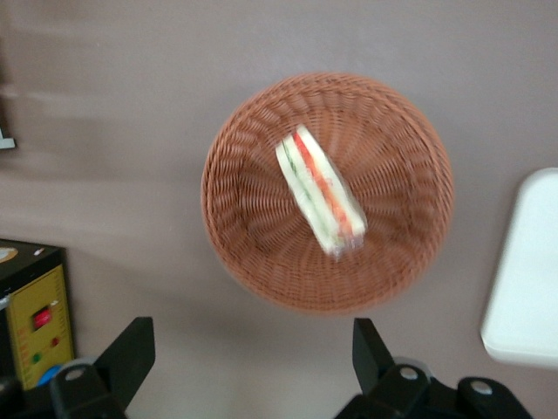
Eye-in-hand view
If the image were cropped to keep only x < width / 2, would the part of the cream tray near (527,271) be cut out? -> yes
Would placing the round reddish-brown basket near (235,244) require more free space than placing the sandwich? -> yes
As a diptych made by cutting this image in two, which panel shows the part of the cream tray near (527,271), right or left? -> right
